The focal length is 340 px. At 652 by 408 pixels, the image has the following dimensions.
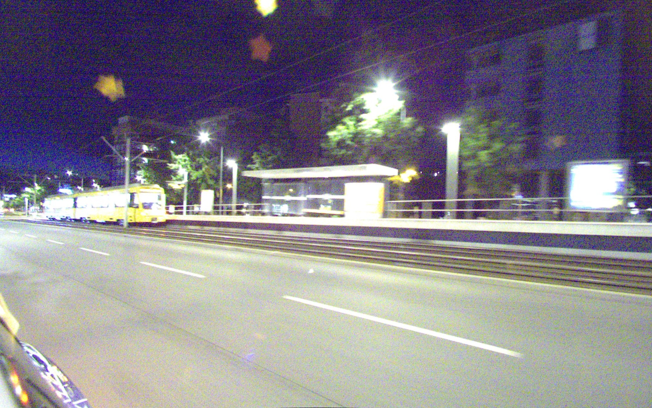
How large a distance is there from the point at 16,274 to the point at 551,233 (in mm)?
15639

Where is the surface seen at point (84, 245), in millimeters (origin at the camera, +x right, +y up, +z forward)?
(-10470, -1830, 15010)

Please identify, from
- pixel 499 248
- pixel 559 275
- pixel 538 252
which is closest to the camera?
pixel 559 275

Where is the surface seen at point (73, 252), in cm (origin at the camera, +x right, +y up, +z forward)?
(-907, -177, 1243)

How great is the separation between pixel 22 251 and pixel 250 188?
43.5 m

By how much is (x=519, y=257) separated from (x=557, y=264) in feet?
3.07

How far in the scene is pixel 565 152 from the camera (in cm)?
3335

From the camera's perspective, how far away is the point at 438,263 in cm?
949

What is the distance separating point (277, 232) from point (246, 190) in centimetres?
3578

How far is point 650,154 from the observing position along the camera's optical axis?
4028cm

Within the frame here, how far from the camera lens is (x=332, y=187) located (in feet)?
202

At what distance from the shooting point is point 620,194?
39.5 ft

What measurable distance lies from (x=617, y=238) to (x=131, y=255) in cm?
1576

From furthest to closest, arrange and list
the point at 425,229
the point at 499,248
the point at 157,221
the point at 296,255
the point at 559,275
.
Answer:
the point at 157,221
the point at 425,229
the point at 499,248
the point at 296,255
the point at 559,275

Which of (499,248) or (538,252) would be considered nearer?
(538,252)

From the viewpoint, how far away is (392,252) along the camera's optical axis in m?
10.7

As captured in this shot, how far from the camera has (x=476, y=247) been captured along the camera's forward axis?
13664 mm

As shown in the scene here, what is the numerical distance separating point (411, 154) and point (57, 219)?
157 ft

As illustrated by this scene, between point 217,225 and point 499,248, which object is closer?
point 499,248

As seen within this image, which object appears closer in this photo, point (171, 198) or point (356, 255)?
point (356, 255)

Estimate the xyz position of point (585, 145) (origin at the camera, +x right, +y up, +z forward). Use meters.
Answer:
(25.24, 5.29, 32.32)

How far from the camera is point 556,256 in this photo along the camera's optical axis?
10703 millimetres

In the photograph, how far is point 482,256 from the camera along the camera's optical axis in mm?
10775
